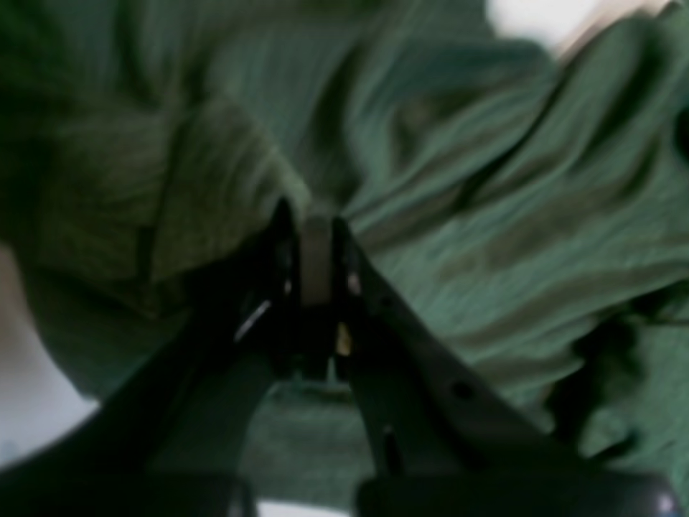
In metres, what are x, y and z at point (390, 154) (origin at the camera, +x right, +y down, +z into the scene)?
(0.015, -0.034, 0.129)

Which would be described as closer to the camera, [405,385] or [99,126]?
[405,385]

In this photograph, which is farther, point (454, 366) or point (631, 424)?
point (631, 424)

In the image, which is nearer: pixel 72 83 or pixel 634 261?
pixel 72 83

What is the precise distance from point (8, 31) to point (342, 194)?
3.69 inches

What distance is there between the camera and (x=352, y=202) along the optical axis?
0.126m

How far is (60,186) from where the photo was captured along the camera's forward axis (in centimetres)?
9.3

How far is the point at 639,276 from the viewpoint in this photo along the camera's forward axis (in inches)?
7.56

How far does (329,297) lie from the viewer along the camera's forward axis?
0.095 m

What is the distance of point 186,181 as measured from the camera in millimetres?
102

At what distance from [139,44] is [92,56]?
0.039 ft

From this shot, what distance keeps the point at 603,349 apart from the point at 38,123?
23.6 centimetres

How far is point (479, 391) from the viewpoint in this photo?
64 mm

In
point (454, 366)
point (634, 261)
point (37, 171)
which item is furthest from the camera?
point (634, 261)

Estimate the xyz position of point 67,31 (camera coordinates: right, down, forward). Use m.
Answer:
(-0.067, -0.055, 0.088)

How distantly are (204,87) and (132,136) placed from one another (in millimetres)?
24

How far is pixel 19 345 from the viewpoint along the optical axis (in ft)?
0.334

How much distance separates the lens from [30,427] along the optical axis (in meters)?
0.108

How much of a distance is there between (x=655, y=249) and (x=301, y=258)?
0.595ft

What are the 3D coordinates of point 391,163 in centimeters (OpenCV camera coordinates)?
(1.5, -3.1, 12.9)

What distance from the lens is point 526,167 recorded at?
0.502ft

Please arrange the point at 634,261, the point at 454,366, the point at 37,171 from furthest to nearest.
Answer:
the point at 634,261
the point at 37,171
the point at 454,366
